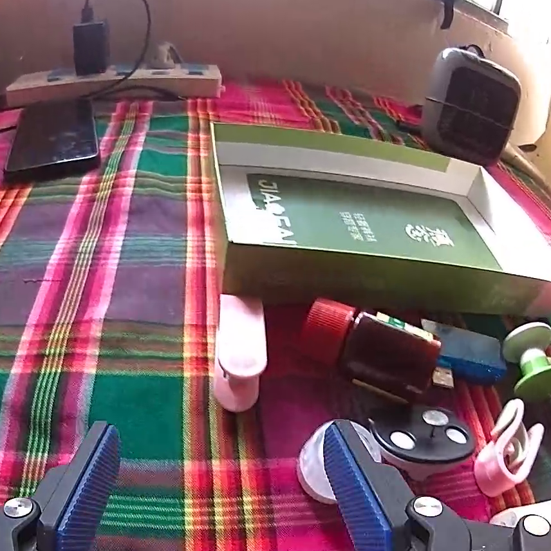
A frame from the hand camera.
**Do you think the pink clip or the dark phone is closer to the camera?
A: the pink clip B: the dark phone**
A

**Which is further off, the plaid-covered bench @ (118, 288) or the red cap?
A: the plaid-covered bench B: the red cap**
A

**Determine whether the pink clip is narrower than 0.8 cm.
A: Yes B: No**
B

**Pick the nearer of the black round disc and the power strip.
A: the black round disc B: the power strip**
A

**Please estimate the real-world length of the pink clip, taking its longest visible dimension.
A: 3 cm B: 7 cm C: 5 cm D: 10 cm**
C

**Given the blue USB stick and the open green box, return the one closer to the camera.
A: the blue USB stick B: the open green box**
A

